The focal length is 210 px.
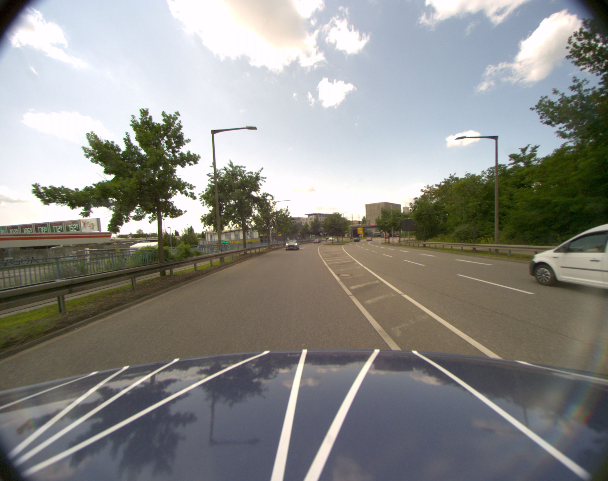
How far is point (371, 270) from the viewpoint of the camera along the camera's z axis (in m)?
11.4

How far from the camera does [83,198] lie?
20.6 ft

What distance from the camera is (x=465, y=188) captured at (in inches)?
721

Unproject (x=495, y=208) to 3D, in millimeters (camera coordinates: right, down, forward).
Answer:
(15866, -2875, 17805)

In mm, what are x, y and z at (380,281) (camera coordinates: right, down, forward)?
(3013, 1529, 8574)

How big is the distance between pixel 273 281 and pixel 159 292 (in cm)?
386

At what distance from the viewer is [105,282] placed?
17.1 ft

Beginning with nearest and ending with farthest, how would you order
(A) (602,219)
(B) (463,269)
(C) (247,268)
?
(B) (463,269) → (C) (247,268) → (A) (602,219)

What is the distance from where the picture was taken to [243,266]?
45.9 feet

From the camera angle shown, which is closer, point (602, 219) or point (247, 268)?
point (247, 268)

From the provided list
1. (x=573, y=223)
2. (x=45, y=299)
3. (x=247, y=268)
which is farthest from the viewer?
(x=573, y=223)

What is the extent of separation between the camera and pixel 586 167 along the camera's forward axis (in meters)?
12.9

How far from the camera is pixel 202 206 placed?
2194 centimetres

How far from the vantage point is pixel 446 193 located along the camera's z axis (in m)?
48.9

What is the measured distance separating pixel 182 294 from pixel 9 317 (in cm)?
350

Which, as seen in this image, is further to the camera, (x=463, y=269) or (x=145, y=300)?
(x=463, y=269)

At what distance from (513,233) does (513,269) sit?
1480 cm

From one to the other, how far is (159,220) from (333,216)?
6137 centimetres

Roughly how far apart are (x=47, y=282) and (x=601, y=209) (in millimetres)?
28025

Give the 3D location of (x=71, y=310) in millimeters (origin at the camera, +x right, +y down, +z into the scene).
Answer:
(-5906, 1706, 5402)

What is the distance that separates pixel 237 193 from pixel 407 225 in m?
30.8

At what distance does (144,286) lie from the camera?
7853 mm
